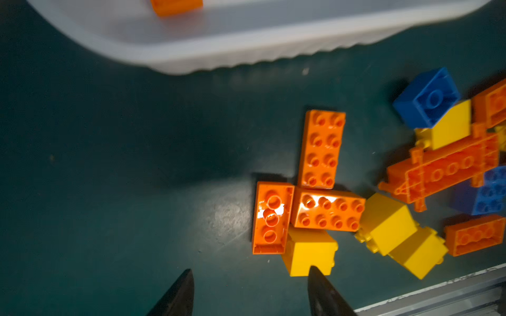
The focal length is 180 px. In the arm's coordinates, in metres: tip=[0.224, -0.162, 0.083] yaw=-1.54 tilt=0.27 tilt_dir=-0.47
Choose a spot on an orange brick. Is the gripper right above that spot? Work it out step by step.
Orange brick: at (324, 126)
Going straight down, the gripper lands at: (236, 209)
Gap right in the picture ≈ 0.075 m
Gap up in the picture ≈ 0.072 m
Picture right, in the arm's axes = (cos(yaw), sin(yaw)) = (cos(-1.54), sin(-1.54)) = (0.031, -1.000)
Picture up, in the arm's axes = (-sin(yaw), cos(yaw)) = (1.000, 0.031)
Move = gap right × picture right + gap up × picture up = 0.075 × (0.031, -1.000) + 0.072 × (1.000, 0.031) = (0.074, -0.073) m
New position = tip + move = (0.224, -0.162) + (0.074, -0.073) = (0.298, -0.235) m
Distance to move = √(0.074² + (-0.073)²) = 0.104 m
Lined up (within 0.02 m)? 0.104 ≥ 0.02, so no
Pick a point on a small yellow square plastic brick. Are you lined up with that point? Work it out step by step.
Small yellow square plastic brick: at (311, 247)
Going straight down, the gripper lands at: (236, 209)
Gap right in the picture ≈ 0.063 m
Gap up in the picture ≈ -0.025 m
Picture right, in the arm's axes = (cos(yaw), sin(yaw)) = (cos(-1.54), sin(-1.54)) = (0.031, -1.000)
Picture up, in the arm's axes = (-sin(yaw), cos(yaw)) = (1.000, 0.031)
Move = gap right × picture right + gap up × picture up = 0.063 × (0.031, -1.000) + (-0.025) × (1.000, 0.031) = (-0.023, -0.064) m
New position = tip + move = (0.224, -0.162) + (-0.023, -0.064) = (0.201, -0.226) m
Distance to move = √((-0.023)² + (-0.064)²) = 0.068 m
Lined up (within 0.02 m)? 0.068 ≥ 0.02, so no
